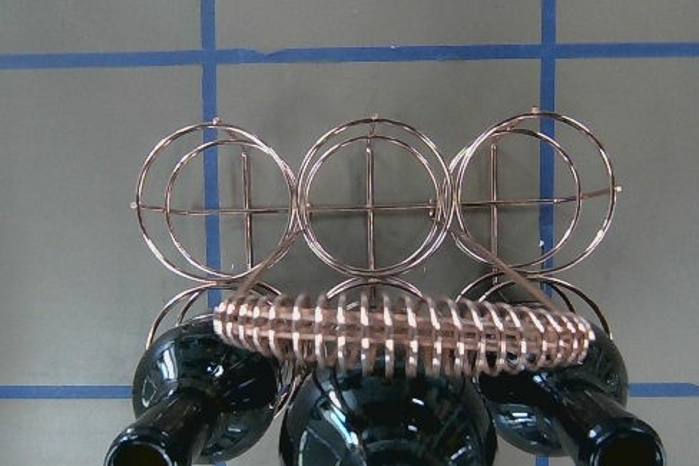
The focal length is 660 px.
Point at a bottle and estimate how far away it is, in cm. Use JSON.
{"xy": [205, 395], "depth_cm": 28.5}
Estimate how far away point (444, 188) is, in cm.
45.1
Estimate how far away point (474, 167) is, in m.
0.468
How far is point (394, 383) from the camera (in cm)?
19.7
